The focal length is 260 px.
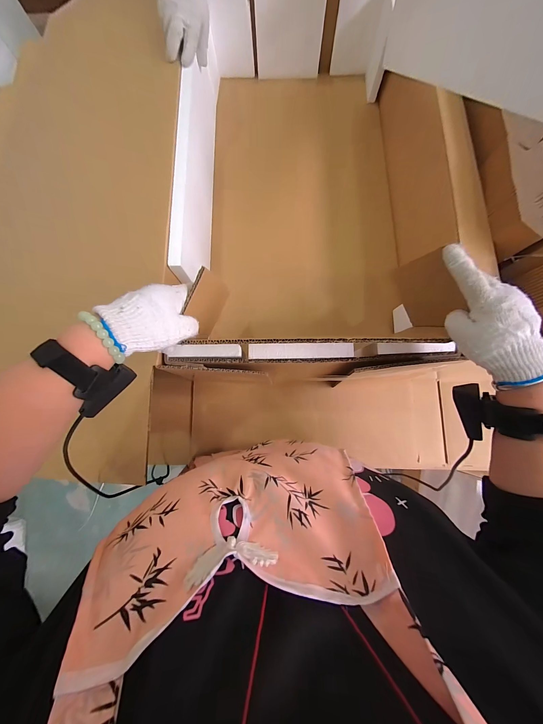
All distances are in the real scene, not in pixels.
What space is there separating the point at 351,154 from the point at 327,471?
81.2 centimetres

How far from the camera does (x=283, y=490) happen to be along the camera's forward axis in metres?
0.24

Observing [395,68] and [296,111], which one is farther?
[296,111]

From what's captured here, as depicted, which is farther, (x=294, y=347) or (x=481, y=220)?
(x=481, y=220)

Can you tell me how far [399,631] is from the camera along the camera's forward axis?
160mm

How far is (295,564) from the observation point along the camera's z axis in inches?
7.58

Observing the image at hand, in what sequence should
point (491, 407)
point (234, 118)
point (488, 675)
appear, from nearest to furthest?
point (488, 675) → point (491, 407) → point (234, 118)

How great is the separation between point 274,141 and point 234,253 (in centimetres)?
36.8

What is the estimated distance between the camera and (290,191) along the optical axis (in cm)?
69.4

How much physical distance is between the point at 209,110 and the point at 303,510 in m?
0.92

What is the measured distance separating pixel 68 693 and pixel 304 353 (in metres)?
0.36

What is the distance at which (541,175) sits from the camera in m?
0.59

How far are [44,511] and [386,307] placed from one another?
1.74m

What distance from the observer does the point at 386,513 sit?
23.2cm

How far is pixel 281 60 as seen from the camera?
0.71 metres

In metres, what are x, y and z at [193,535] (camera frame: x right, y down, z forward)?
(-0.061, 0.137, 0.205)

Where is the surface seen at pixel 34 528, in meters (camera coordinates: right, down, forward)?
(-1.128, 0.795, 1.237)

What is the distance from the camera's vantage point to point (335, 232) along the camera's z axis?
64.5cm

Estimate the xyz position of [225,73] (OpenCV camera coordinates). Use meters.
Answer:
(-0.124, -0.788, 0.720)

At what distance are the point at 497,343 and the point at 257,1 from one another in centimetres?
91.9

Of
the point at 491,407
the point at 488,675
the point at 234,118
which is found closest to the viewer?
the point at 488,675

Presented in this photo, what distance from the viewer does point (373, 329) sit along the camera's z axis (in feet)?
1.89
